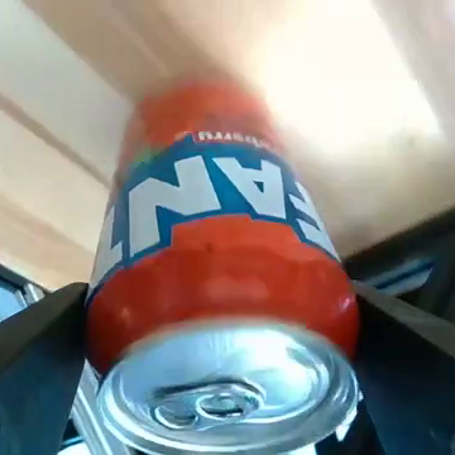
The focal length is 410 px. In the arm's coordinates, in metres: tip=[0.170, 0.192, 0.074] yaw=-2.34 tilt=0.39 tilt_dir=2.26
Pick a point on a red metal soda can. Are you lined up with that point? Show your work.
Red metal soda can: at (221, 301)
Spot straight below the gripper: (211, 300)
Error right in the picture ~ -0.001 m
Error up in the picture ~ 0.028 m
Picture right, in the arm's axes = (cos(yaw), sin(yaw)) = (cos(-2.34), sin(-2.34)) = (-0.696, -0.718)
Picture up, in the arm's axes = (-sin(yaw), cos(yaw)) = (0.718, -0.696)
Move = error right * picture right + error up * picture up = -0.001 * (-0.696, -0.718) + 0.028 * (0.718, -0.696) = (0.021, -0.019) m
New position = tip + move = (0.170, 0.192) + (0.021, -0.019) = (0.191, 0.173) m
Length of the move = sqrt(0.021**2 + (-0.019)**2) = 0.028 m
Lined up (within 0.02 m)? 0.028 >= 0.02, so no
